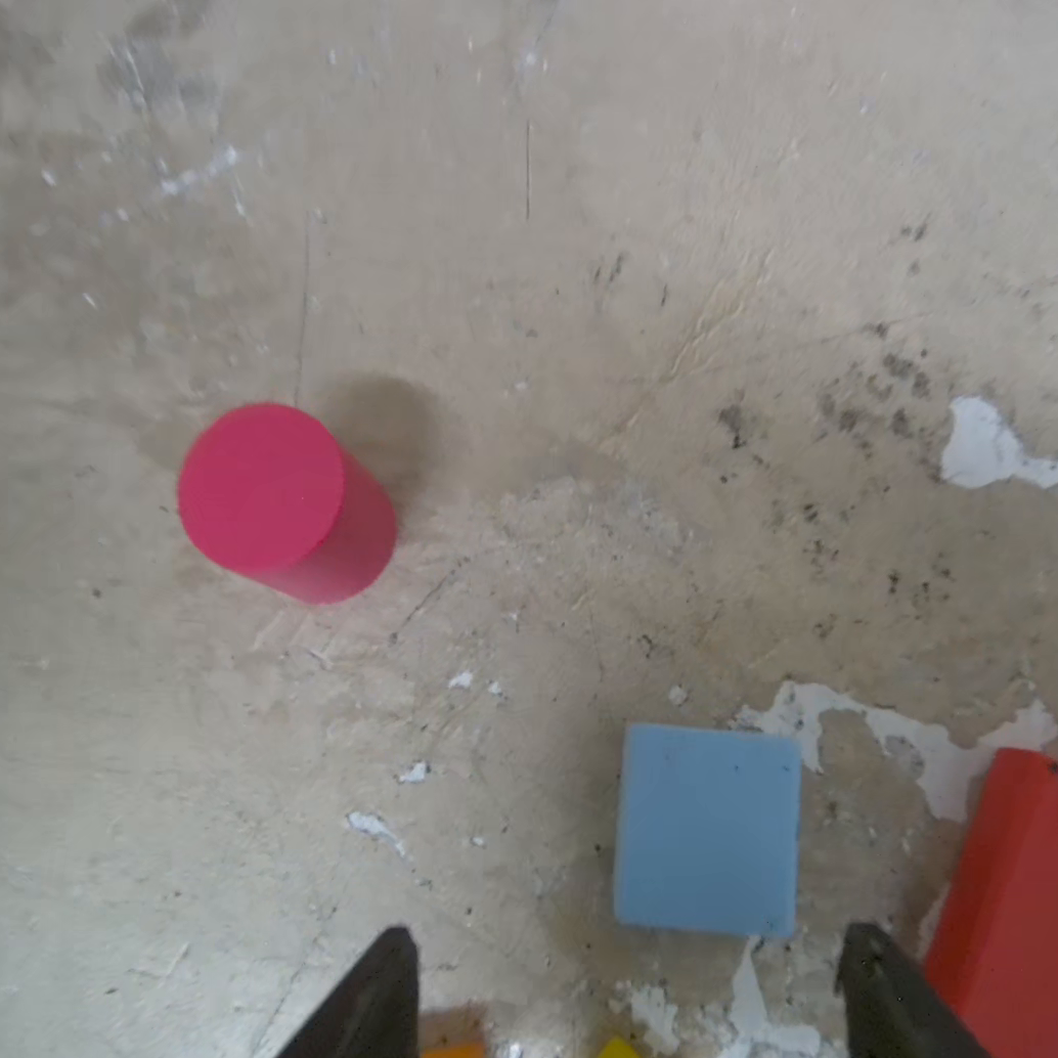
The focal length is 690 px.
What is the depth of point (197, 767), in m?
0.143
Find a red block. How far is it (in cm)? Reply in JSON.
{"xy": [1029, 965], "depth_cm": 12.8}
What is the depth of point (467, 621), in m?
0.150
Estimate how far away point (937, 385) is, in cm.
16.2
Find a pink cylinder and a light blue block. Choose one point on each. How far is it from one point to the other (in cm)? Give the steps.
Pink cylinder: at (285, 513), depth ~ 12.2 cm
Light blue block: at (708, 816), depth ~ 11.8 cm
Difference across the image ~ 8.8 cm
Depth difference = 12.2 - 11.8 = 0.4 cm
Straight-line distance = sqrt(difference across the image**2 + depth difference**2) = sqrt(8.8**2 + 0.4**2) = 8.8 cm
